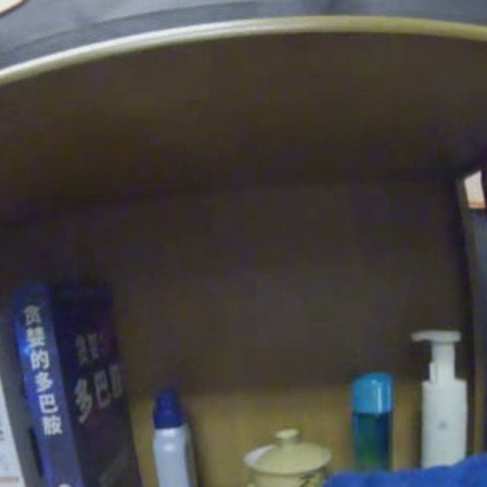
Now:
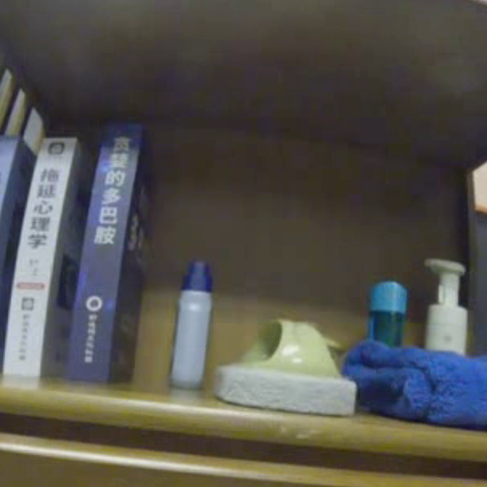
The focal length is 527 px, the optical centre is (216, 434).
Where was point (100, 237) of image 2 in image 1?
[47, 427]
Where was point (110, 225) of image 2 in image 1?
[52, 414]
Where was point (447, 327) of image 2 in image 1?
[442, 410]
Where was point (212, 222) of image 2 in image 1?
[178, 318]
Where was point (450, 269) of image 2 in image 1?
[441, 340]
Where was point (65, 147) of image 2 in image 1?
out of view
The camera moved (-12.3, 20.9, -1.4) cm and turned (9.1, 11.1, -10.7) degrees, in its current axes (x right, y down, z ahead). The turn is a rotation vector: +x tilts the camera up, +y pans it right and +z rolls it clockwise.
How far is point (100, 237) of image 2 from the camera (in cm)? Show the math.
Match in image 1: (47, 427)
Lens distortion: too large to triangulate
Depth by eye ~ 40.0 cm
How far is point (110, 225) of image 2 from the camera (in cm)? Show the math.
Match in image 1: (52, 414)
Lens distortion: too large to triangulate
Depth by eye ~ 39.9 cm
